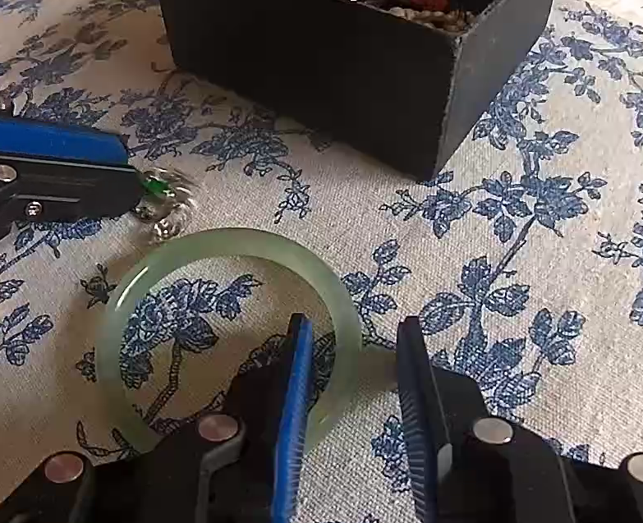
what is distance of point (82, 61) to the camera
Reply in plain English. Somewhere near 21.4 centimeters.
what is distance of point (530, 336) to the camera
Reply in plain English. Somewhere near 13.2 centimeters.
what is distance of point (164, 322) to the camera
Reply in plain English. Somewhere near 13.8 centimeters.
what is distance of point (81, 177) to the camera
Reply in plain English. Somewhere near 13.6 centimeters.
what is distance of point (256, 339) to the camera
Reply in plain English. Somewhere near 13.4 centimeters.
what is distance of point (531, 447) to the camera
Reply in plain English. Somewhere near 7.5 centimeters.
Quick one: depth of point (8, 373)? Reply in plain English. It's roughly 12.8 centimeters from the lens.
